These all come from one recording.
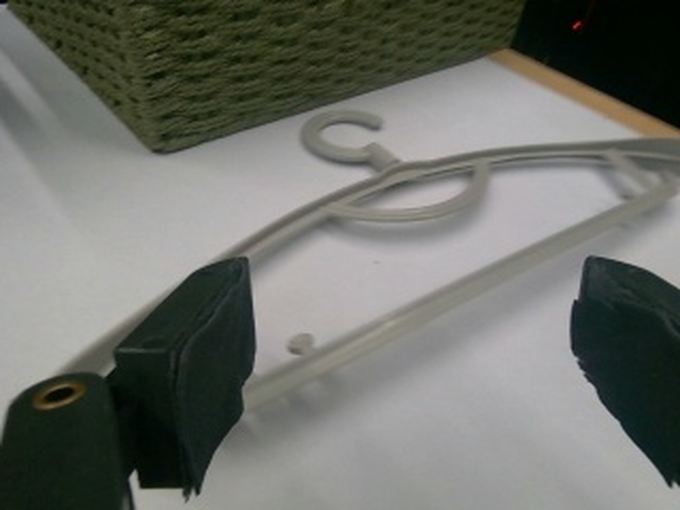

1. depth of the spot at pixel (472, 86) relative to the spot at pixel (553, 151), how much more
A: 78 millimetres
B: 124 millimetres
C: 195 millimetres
A
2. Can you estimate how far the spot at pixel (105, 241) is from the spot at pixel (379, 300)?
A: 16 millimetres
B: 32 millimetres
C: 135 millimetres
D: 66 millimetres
C
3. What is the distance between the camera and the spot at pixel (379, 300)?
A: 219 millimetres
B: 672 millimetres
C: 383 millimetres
A
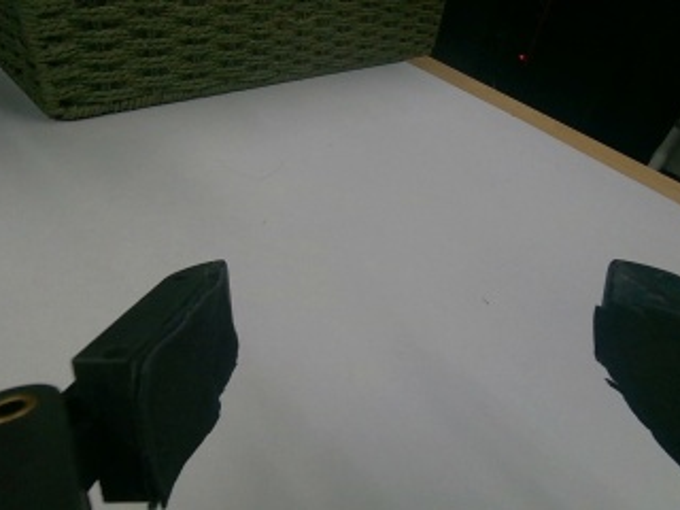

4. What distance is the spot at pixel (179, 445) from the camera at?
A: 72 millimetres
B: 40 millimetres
A
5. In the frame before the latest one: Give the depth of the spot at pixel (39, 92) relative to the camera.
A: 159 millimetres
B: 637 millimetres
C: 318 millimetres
C
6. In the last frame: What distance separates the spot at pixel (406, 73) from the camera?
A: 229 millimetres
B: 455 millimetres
B
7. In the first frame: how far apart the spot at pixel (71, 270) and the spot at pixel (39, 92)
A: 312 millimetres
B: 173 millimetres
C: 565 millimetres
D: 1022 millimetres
B
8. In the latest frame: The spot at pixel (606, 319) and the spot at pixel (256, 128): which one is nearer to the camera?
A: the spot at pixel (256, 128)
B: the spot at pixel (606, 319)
B
